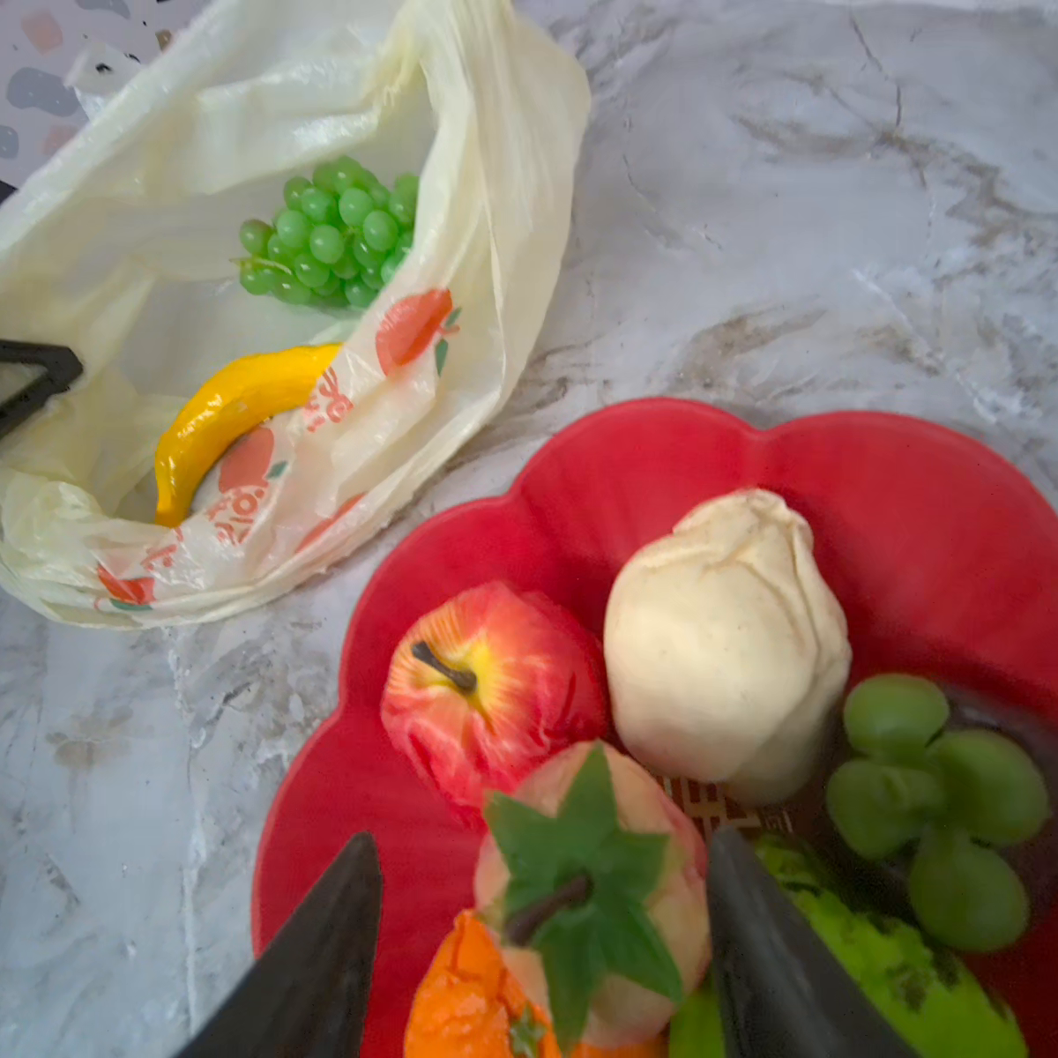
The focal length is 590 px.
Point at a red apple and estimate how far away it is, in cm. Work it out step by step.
Location: (495, 681)
Edge pixels: (401, 751), (584, 629)
Size in pixels = √((584 - 401)² + (751 - 629)²) = 220 px
Actual size ≈ 5.9 cm
Distance from the camera = focal length × actual size / size in pixels = 590 × 5.9 / 220 = 15.8 cm
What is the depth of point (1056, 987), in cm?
14.5
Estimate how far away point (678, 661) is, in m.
0.153
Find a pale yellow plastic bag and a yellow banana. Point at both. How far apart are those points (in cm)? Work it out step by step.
Pale yellow plastic bag: pixel (443, 85), depth ≈ 22.9 cm
Yellow banana: pixel (266, 383), depth ≈ 33.2 cm
Gap in the image plane ≈ 14.4 cm
Depth gap = 33.2 - 22.9 = 10.3 cm
Total distance = √(gap in the image plane² + depth gap²) = √(14.4² + 10.3²) = 17.7 cm
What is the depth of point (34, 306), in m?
0.310
